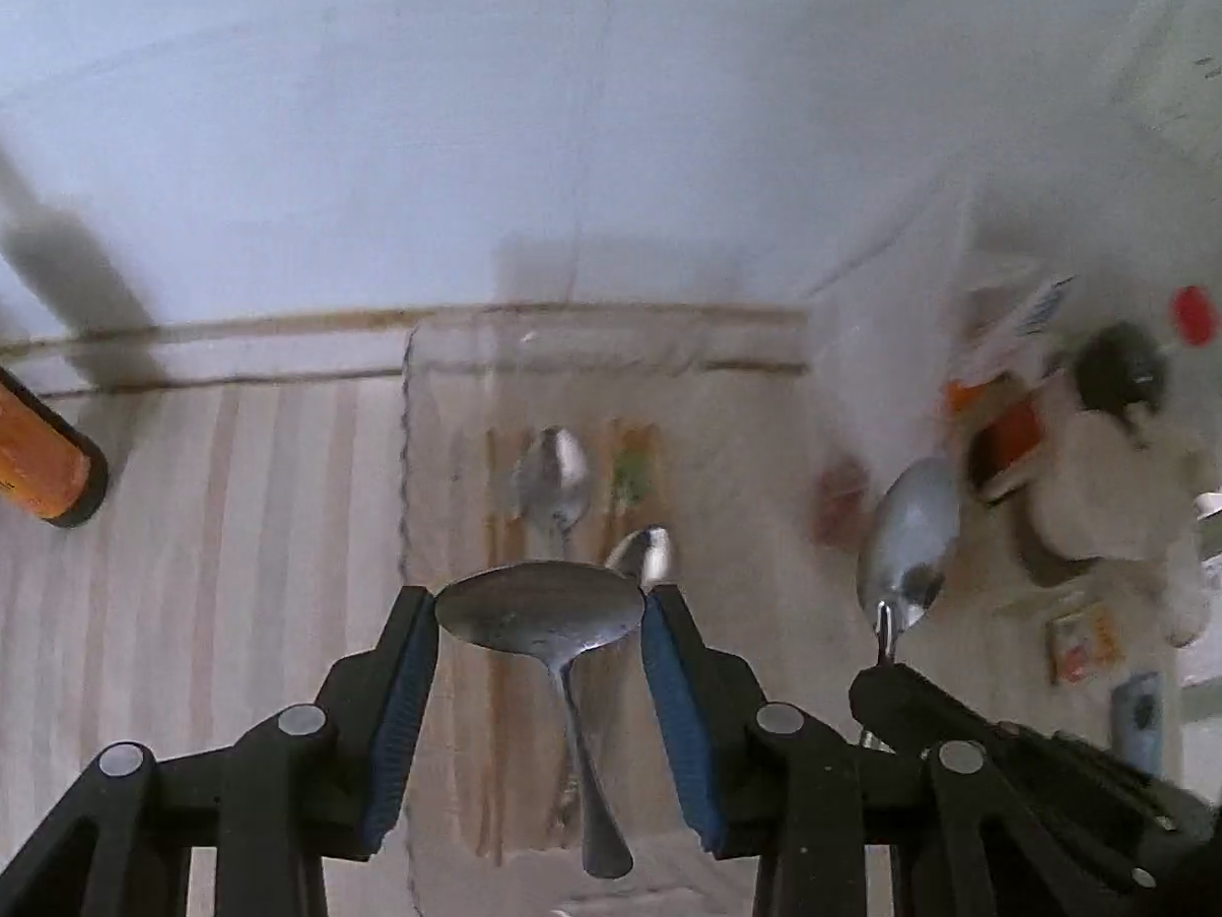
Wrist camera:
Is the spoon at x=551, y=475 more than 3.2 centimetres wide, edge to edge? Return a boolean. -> True
